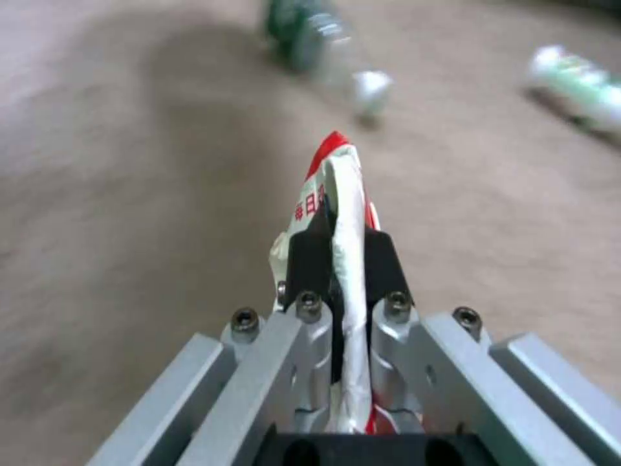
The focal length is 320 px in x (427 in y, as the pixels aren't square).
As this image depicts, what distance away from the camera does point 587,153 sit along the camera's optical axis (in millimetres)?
368

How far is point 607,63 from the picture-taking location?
1.942 ft

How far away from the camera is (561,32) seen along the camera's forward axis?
64.7 centimetres

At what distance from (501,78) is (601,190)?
7.32 inches

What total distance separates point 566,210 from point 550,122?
139mm

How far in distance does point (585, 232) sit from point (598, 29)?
0.663m

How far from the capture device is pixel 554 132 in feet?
1.252

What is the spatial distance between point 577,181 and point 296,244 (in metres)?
0.367

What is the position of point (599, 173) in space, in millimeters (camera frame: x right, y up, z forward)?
(328, 49, 349)

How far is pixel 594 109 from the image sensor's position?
380 mm

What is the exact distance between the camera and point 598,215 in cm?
31.0

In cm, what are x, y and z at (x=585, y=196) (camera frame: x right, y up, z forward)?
(28.7, 2.7, 32.1)

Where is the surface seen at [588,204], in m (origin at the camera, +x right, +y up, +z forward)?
(0.285, 0.021, 0.315)

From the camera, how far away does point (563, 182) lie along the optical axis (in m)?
0.327

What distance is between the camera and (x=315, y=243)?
0.120 metres

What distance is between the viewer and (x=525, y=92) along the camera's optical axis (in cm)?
43.6
